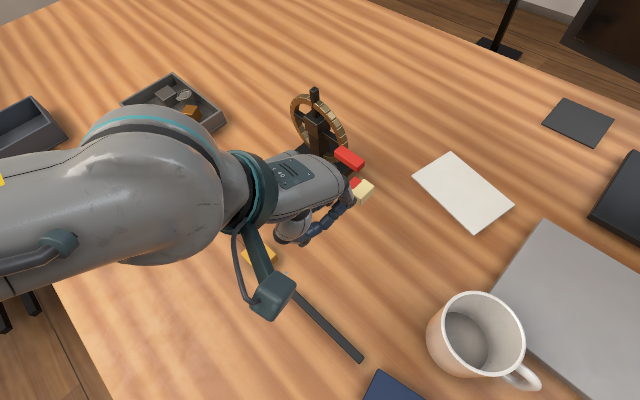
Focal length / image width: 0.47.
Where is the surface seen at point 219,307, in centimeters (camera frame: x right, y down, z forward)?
(-15.4, 16.5, 48.0)

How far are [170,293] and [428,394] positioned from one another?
40.2 cm

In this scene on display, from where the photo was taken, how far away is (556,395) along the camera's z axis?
39.4cm

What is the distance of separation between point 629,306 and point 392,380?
341 millimetres

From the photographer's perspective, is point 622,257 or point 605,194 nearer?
point 622,257

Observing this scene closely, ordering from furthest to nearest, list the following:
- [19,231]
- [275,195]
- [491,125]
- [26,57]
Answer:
[26,57] → [491,125] → [275,195] → [19,231]

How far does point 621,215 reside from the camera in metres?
0.491

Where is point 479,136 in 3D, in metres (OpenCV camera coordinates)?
(0.317, -0.126, 0.622)

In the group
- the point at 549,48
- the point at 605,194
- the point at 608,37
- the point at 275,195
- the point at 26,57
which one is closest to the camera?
the point at 275,195

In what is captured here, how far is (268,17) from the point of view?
90.4cm

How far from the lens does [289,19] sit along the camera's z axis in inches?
35.10

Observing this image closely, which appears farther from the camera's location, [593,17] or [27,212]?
[593,17]

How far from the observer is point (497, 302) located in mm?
369

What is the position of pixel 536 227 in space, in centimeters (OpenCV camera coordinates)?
(34.3, 4.4, 49.5)

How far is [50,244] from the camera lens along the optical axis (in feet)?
0.413

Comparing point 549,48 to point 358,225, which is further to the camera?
point 549,48

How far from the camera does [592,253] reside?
46.7 centimetres

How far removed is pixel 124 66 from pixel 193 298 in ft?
2.250

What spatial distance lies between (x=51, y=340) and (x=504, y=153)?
162.8 centimetres

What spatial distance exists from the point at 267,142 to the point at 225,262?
0.264 metres

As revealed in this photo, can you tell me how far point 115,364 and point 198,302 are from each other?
0.134m

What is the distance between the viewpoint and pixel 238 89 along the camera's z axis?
74.6cm

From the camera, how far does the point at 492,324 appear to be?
1.329 feet
